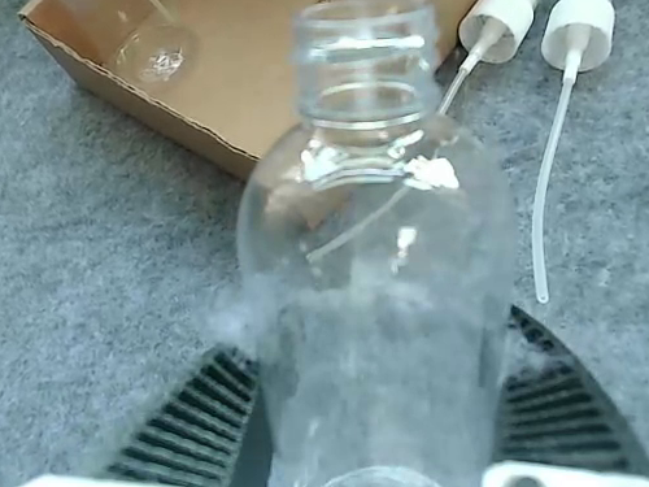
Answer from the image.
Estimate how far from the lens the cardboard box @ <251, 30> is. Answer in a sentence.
The cardboard box @ <251, 30> appears at a camera distance of 26.1 cm.
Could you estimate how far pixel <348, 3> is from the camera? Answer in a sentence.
Relative to the camera, pixel <348, 3> sits at a depth of 25.5 cm.
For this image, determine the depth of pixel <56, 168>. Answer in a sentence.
Pixel <56, 168> lies at roughly 25.4 cm from the camera.
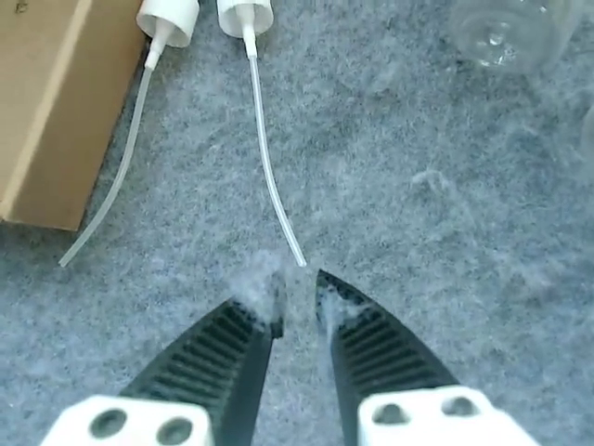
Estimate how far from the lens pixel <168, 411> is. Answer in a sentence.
Pixel <168, 411> appears at a camera distance of 7.6 cm.
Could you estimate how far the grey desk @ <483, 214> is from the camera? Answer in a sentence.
Relative to the camera, the grey desk @ <483, 214> sits at a depth of 16.6 cm.
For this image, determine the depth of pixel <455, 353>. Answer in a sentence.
Pixel <455, 353> lies at roughly 16.0 cm from the camera.
